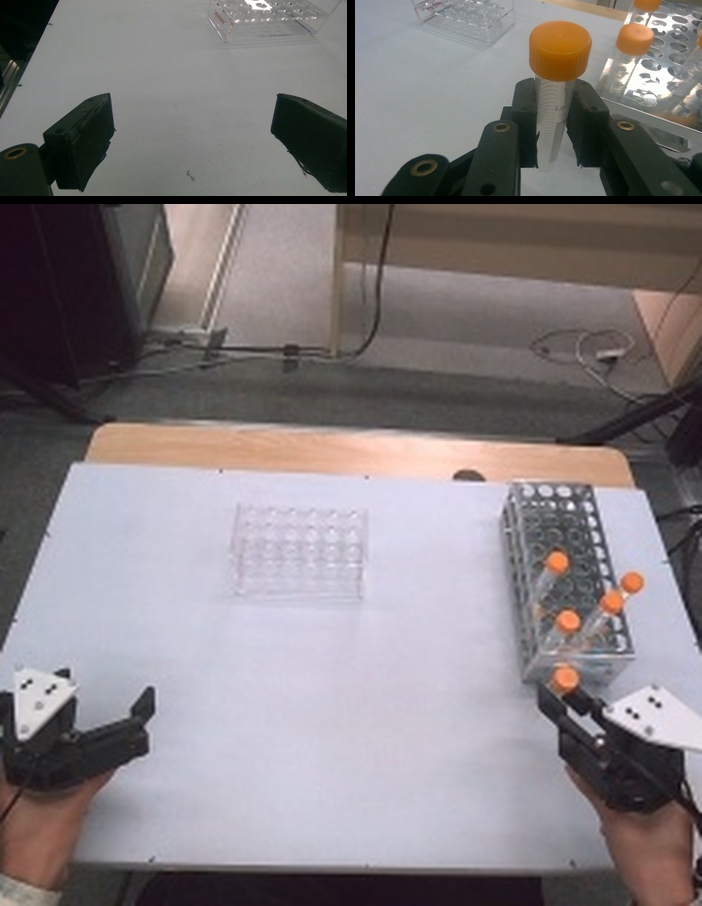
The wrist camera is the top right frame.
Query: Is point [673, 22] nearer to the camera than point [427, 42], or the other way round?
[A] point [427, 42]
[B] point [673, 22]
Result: B
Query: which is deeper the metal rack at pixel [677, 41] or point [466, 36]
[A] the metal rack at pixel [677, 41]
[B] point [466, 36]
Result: B
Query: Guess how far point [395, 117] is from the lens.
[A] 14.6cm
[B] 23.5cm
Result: B
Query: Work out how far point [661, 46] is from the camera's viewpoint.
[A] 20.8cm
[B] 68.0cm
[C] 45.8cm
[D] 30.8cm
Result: A
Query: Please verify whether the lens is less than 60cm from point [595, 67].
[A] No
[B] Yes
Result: B
